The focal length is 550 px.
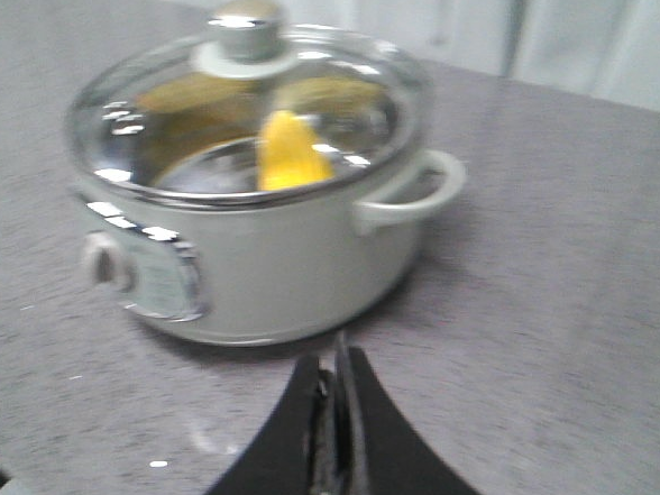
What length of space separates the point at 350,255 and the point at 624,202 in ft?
1.004

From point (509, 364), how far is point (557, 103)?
386 mm

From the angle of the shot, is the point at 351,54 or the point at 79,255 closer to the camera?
the point at 351,54

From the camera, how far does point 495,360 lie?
0.378m

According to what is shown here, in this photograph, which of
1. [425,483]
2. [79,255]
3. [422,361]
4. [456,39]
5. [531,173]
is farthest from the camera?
[456,39]

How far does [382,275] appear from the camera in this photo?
0.369m

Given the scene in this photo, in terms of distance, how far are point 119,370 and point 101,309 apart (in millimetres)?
65

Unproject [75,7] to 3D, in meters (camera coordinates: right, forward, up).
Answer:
(-0.436, 0.946, 0.411)

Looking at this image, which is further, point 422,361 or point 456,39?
point 456,39

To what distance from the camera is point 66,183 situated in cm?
55.0

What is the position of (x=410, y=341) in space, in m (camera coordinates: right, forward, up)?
(0.057, 0.391, -0.066)

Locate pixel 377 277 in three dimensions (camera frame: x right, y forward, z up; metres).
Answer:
(0.032, 0.366, -0.020)

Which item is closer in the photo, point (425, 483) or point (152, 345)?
point (425, 483)

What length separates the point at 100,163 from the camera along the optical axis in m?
0.336

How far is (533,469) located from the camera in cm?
32.1

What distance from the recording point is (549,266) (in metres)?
0.445

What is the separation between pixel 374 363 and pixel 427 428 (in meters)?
0.057

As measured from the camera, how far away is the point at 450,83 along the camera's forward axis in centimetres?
68.6

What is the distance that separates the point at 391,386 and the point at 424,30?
1.684 feet

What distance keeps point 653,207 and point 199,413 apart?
421mm

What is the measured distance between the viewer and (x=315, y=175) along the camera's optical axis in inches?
15.23

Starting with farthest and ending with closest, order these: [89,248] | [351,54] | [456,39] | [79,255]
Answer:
1. [456,39]
2. [79,255]
3. [351,54]
4. [89,248]

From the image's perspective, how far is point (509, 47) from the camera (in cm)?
66.9
